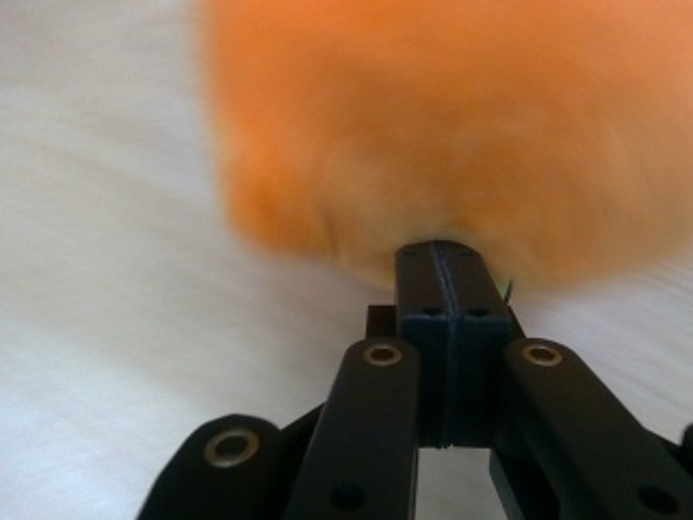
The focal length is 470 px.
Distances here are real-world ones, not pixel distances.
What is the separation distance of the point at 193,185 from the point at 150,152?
18 millimetres

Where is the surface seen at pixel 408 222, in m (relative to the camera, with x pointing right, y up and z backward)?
(0.019, 0.011, -0.139)

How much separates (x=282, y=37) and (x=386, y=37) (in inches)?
1.46

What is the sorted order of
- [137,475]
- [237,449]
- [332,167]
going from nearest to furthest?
[237,449]
[137,475]
[332,167]

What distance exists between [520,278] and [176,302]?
0.330 feet

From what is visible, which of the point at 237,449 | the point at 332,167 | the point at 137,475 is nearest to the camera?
the point at 237,449

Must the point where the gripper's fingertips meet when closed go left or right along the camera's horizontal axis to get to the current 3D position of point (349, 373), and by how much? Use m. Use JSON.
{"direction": "left", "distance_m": 0.018}

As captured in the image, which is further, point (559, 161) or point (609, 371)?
point (559, 161)

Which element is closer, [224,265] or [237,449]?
[237,449]

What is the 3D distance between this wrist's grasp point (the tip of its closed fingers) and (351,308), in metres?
0.034

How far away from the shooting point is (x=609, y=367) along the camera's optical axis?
0.443ft

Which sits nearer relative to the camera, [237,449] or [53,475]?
[237,449]

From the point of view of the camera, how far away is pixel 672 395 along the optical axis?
133mm

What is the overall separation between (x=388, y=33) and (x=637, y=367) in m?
0.140

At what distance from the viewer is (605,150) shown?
156 millimetres

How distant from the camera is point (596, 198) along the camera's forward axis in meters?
0.150

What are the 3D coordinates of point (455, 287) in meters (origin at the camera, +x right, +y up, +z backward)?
(0.022, -0.005, -0.094)

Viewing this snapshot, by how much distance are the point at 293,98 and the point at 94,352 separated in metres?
0.099

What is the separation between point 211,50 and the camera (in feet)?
0.547

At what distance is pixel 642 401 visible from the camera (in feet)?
0.433

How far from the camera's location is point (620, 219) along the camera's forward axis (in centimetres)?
14.7

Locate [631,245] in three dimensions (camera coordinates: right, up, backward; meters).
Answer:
(0.094, 0.005, -0.147)

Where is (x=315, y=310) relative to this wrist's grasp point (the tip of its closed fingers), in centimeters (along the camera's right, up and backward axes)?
(-2.7, -0.9, -2.8)

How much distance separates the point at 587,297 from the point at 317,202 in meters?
0.089

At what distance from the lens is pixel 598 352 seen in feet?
0.447

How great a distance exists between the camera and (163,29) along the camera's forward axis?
6.65 inches

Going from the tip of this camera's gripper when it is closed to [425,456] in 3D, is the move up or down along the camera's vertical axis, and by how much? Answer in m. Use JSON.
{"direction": "down", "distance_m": 0.047}
